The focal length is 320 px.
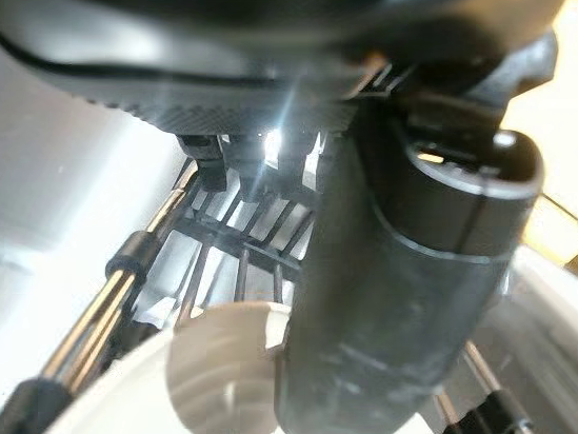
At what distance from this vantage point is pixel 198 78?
62 millimetres

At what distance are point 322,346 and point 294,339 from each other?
12 millimetres

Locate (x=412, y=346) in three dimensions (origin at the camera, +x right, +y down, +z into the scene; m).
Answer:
(0.027, 0.028, 0.069)

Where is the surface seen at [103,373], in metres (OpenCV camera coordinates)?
(-0.057, 0.048, 0.097)

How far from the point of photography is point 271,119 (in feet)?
0.259

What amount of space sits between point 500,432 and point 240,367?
0.106 meters

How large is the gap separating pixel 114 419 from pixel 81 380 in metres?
0.026

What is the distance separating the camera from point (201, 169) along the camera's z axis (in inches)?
5.25

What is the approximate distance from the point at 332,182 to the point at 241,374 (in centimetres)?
9.5

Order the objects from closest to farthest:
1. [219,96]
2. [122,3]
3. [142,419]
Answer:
[122,3]
[219,96]
[142,419]

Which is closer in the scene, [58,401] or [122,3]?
[122,3]

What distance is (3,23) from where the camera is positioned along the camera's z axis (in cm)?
5.0

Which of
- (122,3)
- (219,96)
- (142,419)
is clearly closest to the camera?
(122,3)

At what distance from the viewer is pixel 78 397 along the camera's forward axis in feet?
0.281

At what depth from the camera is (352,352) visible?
0.076m

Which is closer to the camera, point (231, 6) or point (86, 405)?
point (231, 6)

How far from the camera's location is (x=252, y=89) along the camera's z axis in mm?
65

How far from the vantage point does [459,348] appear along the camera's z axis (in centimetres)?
7.2

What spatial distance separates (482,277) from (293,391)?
0.063m

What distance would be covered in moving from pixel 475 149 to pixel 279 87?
3.8 centimetres

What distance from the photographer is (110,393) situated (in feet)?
0.304

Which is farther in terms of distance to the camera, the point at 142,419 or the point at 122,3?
the point at 142,419

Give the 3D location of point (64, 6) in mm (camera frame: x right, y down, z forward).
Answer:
(-33, -31, 48)
